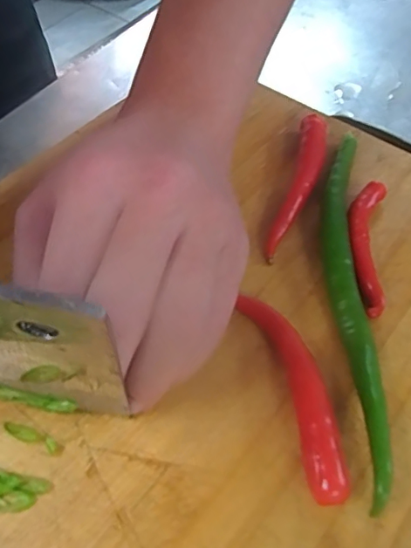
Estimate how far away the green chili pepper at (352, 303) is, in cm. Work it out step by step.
Endpoints: (335, 152), (378, 515)
Physical span ≈ 15.9 cm
Apparent span = √((378 - 335)² + (515 - 152)²) = 366 px
Focal length ≈ 510 px
Depth = focal length × physical span / apparent span = 510 × 15.9 / 366 = 22.2 cm
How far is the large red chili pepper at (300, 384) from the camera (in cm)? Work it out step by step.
Endpoints: (257, 299), (341, 503)
Physical span ≈ 8.4 cm
Apparent span = √((341 - 257)² + (503 - 299)²) = 221 px
Depth = focal length × physical span / apparent span = 510 × 8.4 / 221 = 19.4 cm
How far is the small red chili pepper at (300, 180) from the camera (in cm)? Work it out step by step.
Endpoints: (314, 113), (270, 261)
Physical span ≈ 7.9 cm
Apparent span = √((314 - 270)² + (261 - 113)²) = 154 px
Depth = focal length × physical span / apparent span = 510 × 7.9 / 154 = 26.2 cm
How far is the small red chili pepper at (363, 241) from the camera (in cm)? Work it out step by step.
Endpoints: (372, 180), (369, 317)
Physical span ≈ 6.3 cm
Apparent span = √((372 - 369)² + (317 - 180)²) = 137 px
Depth = focal length × physical span / apparent span = 510 × 6.3 / 137 = 23.5 cm
